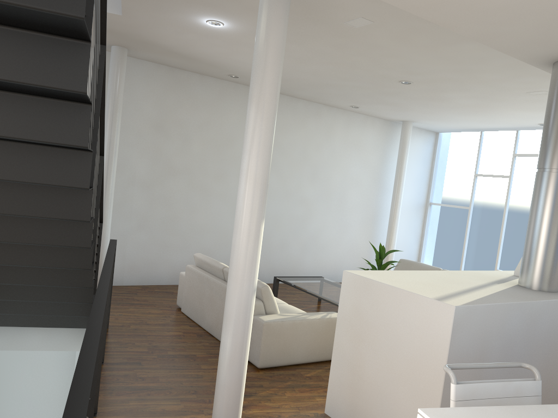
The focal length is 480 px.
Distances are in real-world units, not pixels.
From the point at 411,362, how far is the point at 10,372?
16.5 ft

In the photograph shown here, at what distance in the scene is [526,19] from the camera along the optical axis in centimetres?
230

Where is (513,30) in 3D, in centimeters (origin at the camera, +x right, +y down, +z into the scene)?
(119, -97, 245)

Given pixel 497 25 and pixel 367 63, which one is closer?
pixel 497 25

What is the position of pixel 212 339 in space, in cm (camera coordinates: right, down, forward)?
(-53, 94, 384)

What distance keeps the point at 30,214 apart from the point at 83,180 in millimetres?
387

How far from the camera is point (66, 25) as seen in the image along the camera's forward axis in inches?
54.7

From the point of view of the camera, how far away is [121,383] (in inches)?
113

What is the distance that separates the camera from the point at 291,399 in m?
2.93

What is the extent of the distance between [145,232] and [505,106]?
413 cm

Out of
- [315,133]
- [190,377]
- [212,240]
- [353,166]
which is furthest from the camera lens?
[353,166]

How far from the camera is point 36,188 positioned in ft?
7.25

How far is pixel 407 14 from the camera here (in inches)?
116

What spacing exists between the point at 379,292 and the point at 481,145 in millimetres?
5345

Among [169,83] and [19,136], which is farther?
[169,83]

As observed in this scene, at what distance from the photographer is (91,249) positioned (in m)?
2.77

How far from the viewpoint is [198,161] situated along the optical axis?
552 cm

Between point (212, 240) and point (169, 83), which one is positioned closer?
point (169, 83)

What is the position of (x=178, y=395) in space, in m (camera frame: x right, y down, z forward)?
(-0.58, 1.01, 2.80)

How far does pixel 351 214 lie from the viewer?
6.88 meters

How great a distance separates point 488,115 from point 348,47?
2796 mm

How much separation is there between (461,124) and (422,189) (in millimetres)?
1337

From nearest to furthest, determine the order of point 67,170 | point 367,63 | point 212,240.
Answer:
1. point 67,170
2. point 367,63
3. point 212,240
